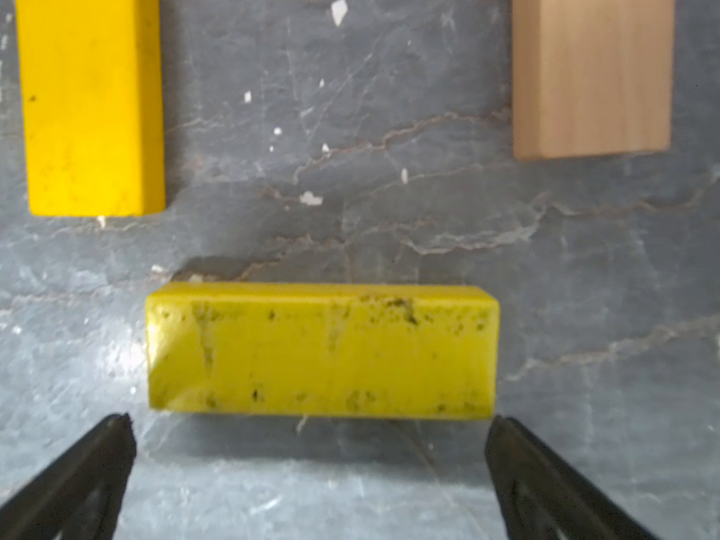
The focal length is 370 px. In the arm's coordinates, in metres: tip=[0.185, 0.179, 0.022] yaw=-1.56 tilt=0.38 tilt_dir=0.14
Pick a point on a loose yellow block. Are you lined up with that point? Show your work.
Loose yellow block: at (321, 350)
Where the gripper would land: (321, 398)
Error right in the picture ≈ 0.000 m
Error up in the picture ≈ 0.022 m
Picture right, in the arm's axes = (cos(yaw), sin(yaw)) = (cos(-1.56), sin(-1.56)) = (0.011, -1.000)
Picture up, in the arm's axes = (-sin(yaw), cos(yaw)) = (1.000, 0.011)
Move = error right × picture right + error up × picture up = 0.000 × (0.011, -1.000) + 0.022 × (1.000, 0.011) = (0.022, 0.000) m
Goal = tip + move = (0.185, 0.179) + (0.022, 0.000) = (0.207, 0.179) m
Distance to move = √(0.022² + 0.000²) = 0.022 m
Lined up (within 0.02 m)? 0.022 ≥ 0.02, so no
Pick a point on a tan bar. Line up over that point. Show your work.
Tan bar: at (589, 23)
Where the gripper would land: (321, 398)
Error right in the picture ≈ 0.062 m
Error up in the picture ≈ 0.094 m
Picture right, in the arm's axes = (cos(yaw), sin(yaw)) = (cos(-1.56), sin(-1.56)) = (0.011, -1.000)
Picture up, in the arm's axes = (-sin(yaw), cos(yaw)) = (1.000, 0.011)
Move = error right × picture right + error up × picture up = 0.062 × (0.011, -1.000) + 0.094 × (1.000, 0.011) = (0.095, -0.061) m
Goal = tip + move = (0.185, 0.179) + (0.095, -0.061) = (0.280, 0.118) m
Distance to move = √(0.095² + (-0.061)²) = 0.113 m
Lined up already (within 0.02 m)? 0.113 ≥ 0.02, so no
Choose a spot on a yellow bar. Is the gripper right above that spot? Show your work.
Yellow bar: at (89, 51)
Where the gripper would land: (321, 398)
Error right in the picture ≈ -0.056 m
Error up in the picture ≈ 0.089 m
Picture right, in the arm's axes = (cos(yaw), sin(yaw)) = (cos(-1.56), sin(-1.56)) = (0.011, -1.000)
Picture up, in the arm's axes = (-sin(yaw), cos(yaw)) = (1.000, 0.011)
Move = error right × picture right + error up × picture up = -0.056 × (0.011, -1.000) + 0.089 × (1.000, 0.011) = (0.088, 0.057) m
Goal = tip + move = (0.185, 0.179) + (0.088, 0.057) = (0.273, 0.236) m
Distance to move = √(0.088² + 0.057²) = 0.105 m
Lined up (within 0.02 m)? 0.105 ≥ 0.02, so no
